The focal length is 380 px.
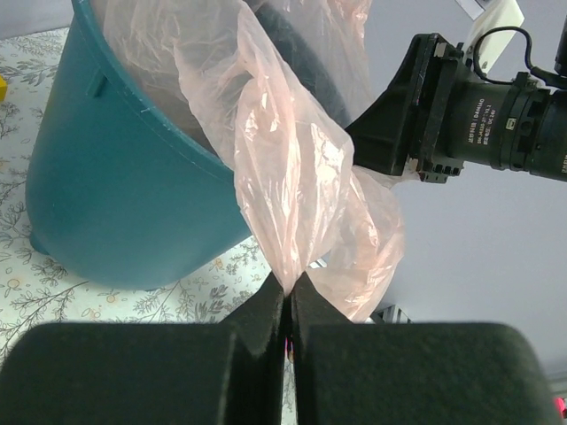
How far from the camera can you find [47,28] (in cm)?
54.2

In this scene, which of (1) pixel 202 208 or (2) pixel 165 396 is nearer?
(2) pixel 165 396

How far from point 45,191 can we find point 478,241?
23.79 inches

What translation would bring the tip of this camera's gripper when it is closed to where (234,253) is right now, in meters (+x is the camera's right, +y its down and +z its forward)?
(-0.074, 0.040, 0.410)

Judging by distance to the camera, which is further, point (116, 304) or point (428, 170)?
point (116, 304)

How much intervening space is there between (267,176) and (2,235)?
0.375m

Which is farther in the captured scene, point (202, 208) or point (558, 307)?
point (558, 307)

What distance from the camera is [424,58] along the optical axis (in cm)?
25.3

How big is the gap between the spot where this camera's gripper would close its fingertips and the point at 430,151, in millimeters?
161

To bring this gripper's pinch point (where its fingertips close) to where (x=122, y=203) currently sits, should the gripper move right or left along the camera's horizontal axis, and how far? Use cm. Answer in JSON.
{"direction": "left", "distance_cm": 11.6}

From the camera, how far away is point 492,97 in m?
0.241

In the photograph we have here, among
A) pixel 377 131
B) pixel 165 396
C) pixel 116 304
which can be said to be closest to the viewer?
pixel 165 396

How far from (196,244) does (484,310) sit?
23.59 inches

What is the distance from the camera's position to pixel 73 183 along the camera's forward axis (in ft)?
0.922

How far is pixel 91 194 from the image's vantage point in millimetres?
278

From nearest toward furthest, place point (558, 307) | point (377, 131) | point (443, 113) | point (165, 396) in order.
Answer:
point (165, 396), point (443, 113), point (377, 131), point (558, 307)

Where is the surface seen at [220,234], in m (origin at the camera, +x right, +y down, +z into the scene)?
(-0.051, 0.018, 0.312)

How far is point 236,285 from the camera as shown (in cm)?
53.3

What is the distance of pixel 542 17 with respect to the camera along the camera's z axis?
43.4 cm

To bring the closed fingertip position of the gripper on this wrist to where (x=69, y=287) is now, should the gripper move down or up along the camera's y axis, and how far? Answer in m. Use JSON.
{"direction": "down", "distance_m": 0.057}

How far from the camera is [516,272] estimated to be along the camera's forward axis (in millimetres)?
623

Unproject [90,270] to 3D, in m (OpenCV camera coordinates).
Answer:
(-0.181, 0.055, 0.361)

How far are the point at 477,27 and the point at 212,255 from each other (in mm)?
290

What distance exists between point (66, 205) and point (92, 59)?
137mm

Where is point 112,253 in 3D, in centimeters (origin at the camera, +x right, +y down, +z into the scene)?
(-14.7, 3.6, 33.1)

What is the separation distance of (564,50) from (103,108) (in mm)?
266

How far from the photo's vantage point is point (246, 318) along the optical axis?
90mm
